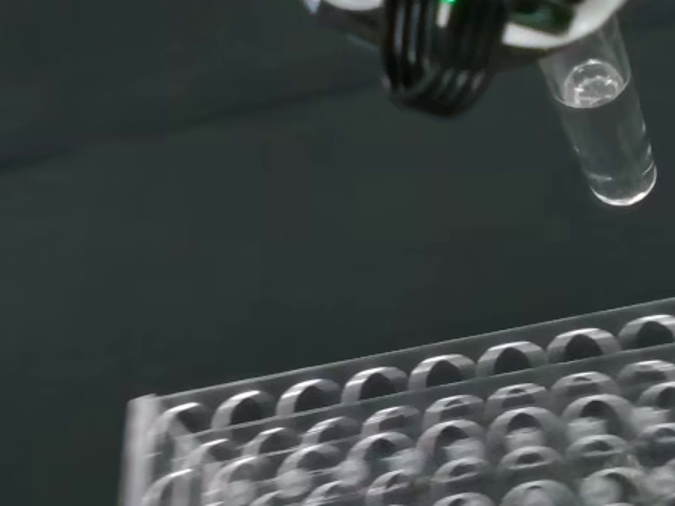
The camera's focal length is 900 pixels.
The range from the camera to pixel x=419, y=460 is 36 cm.
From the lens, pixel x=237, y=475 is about 37 cm away.
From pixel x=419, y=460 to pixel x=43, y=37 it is 38 cm.
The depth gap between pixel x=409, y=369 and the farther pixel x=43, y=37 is 26 cm.
